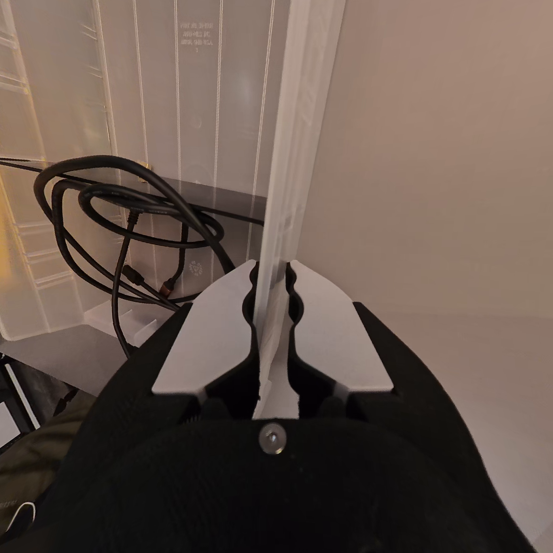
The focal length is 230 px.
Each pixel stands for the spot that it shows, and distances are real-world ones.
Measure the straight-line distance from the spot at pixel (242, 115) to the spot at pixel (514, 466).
Approx. 33.6 cm

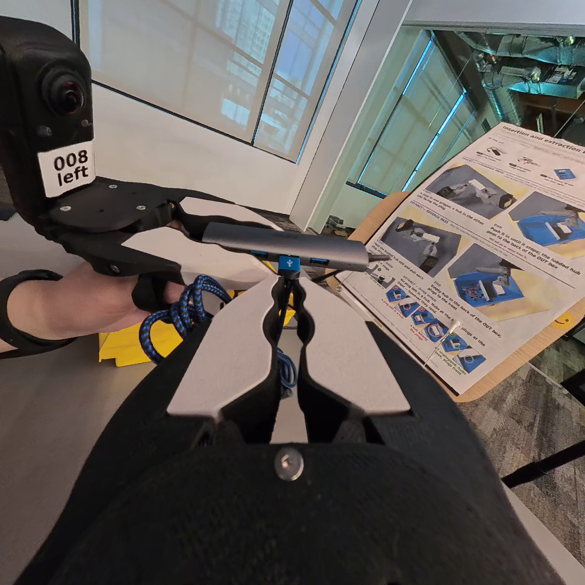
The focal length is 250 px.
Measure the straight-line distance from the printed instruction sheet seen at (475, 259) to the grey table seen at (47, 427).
Approx. 59.1 cm

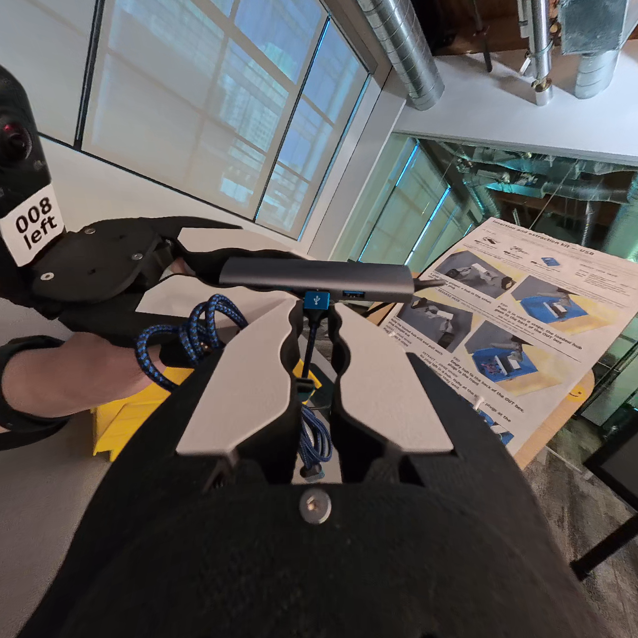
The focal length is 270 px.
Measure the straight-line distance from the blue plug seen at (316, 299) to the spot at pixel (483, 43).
Approx. 348.5 cm

